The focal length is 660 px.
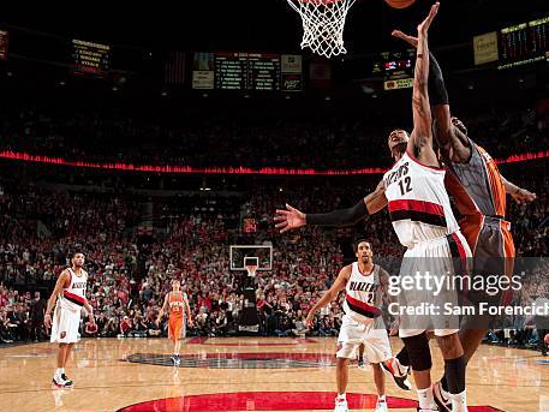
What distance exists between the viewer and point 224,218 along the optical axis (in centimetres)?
2991

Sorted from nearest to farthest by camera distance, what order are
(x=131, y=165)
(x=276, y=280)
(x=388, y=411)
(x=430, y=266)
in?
(x=430, y=266)
(x=388, y=411)
(x=276, y=280)
(x=131, y=165)

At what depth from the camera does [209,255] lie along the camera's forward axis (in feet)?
86.4

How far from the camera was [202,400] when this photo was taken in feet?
27.8

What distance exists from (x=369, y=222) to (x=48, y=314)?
67.5ft

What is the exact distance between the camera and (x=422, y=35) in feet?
13.7

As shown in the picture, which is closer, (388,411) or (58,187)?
(388,411)

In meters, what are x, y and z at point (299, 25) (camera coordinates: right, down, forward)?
(1.11, -7.88, 28.72)

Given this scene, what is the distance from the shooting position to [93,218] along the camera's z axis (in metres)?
28.1

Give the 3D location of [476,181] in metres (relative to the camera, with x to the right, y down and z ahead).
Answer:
(1.37, -0.16, 4.42)

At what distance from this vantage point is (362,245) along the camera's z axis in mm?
7696

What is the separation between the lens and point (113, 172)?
3016 centimetres

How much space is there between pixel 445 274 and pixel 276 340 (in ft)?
53.5

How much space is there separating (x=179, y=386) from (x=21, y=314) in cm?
1112

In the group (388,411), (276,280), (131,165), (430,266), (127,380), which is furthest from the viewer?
(131,165)

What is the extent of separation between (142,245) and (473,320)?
79.4 feet

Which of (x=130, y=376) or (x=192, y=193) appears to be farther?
(x=192, y=193)

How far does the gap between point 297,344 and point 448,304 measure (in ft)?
48.2

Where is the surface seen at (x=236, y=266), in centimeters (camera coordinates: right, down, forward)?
(-147, 231, 2548)

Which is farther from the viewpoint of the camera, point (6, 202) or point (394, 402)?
point (6, 202)

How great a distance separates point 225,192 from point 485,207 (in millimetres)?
27035

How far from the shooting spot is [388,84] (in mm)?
27507

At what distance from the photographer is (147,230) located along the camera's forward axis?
28616mm
